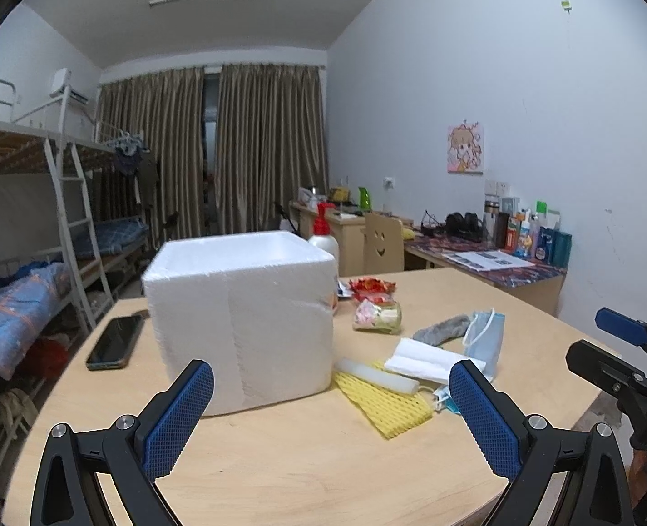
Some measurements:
**Estimate the distance from the camera to the point at column 106, row 284. I need it in m. Answer in a sentence.**
The depth at the point at column 106, row 284 is 1.58 meters.

**Tell me the distance between the camera and the point at column 147, row 419. I need it in m. Answer in a sentence.**
Measured from the camera, the point at column 147, row 419 is 0.06 meters away.

**Please report the distance between the lens and the point at column 127, row 126. I need it in m. Answer in a sentence.**
The estimated depth of the point at column 127, row 126 from the camera is 2.75 meters.

**Range to the point at column 400, row 323 (m)? Answer in a sentence.**
The picture puts the point at column 400, row 323 at a depth of 0.46 meters.

